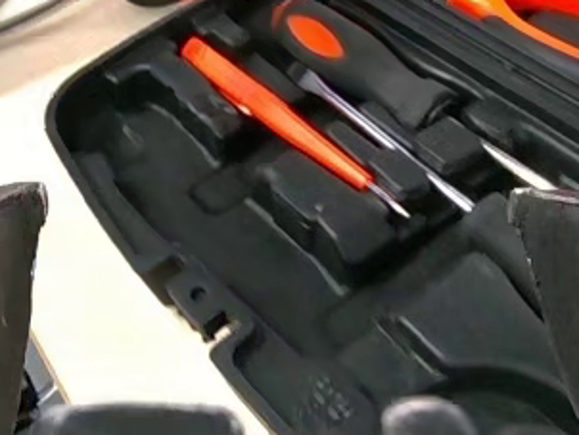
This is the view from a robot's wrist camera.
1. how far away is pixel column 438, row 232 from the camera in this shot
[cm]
25.3 cm.
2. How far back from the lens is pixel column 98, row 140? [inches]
11.5 in.
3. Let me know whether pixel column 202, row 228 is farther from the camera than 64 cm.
Nope.
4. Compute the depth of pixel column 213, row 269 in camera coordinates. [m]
0.258 m.
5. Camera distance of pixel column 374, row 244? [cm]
24.2 cm.
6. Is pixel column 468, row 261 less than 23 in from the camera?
Yep.
